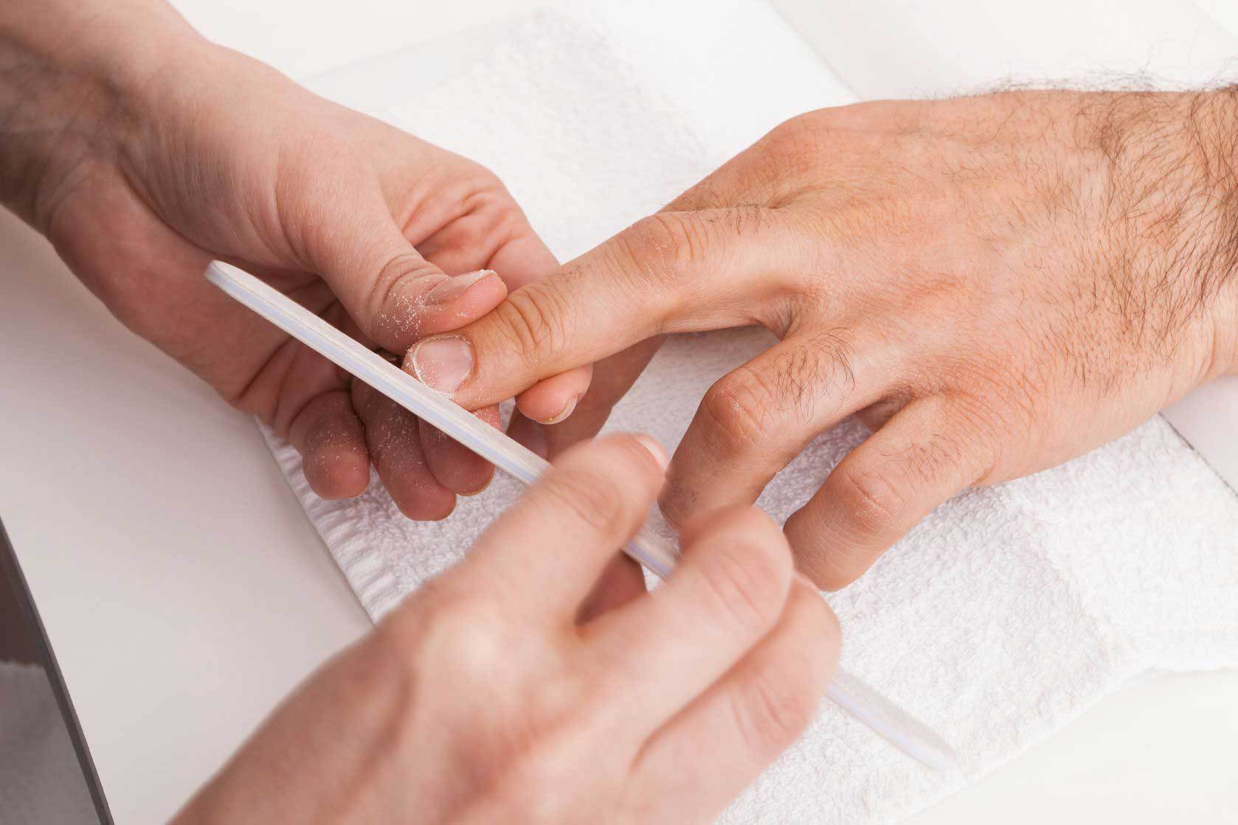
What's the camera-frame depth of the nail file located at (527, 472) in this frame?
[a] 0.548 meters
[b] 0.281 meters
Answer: [b]
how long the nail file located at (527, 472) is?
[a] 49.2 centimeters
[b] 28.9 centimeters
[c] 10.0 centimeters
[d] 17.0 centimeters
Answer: [d]
